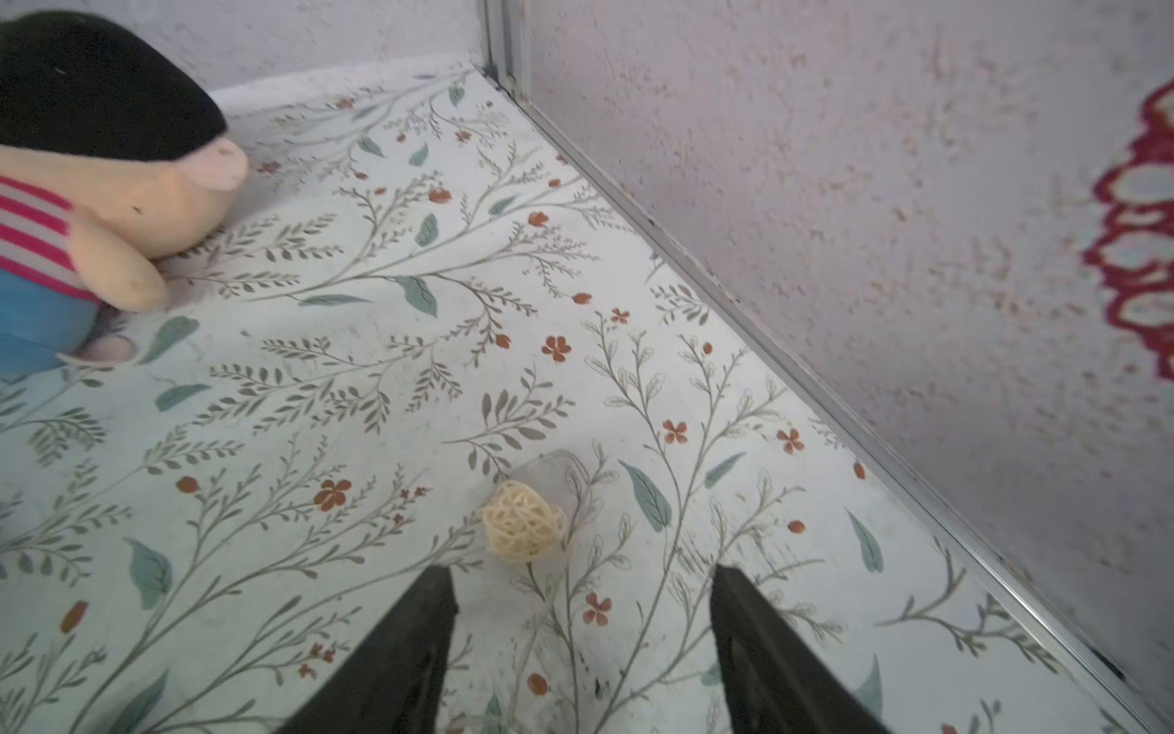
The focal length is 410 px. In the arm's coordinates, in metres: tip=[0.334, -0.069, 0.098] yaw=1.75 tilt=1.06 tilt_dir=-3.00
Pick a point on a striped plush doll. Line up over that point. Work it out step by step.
Striped plush doll: at (124, 169)
Spot straight below the gripper: (572, 622)
Gap right in the image ≈ -0.221 m
Gap up in the image ≈ 0.168 m
Image right, in the arm's axes = (cos(yaw), sin(yaw)) = (cos(1.75), sin(1.75)) = (-0.178, 0.984)
Image up, in the arm's axes = (-sin(yaw), cos(yaw)) = (-0.984, -0.178)
Move = gap right × image right + gap up × image up = -0.221 × (-0.178, 0.984) + 0.168 × (-0.984, -0.178) = (-0.126, -0.247) m
New position = tip + move = (0.334, -0.069) + (-0.126, -0.247) = (0.208, -0.316) m
Distance to move = √((-0.126)² + (-0.247)²) = 0.277 m
Lined up before moving (within 0.02 m)? 0.277 ≥ 0.02, so no
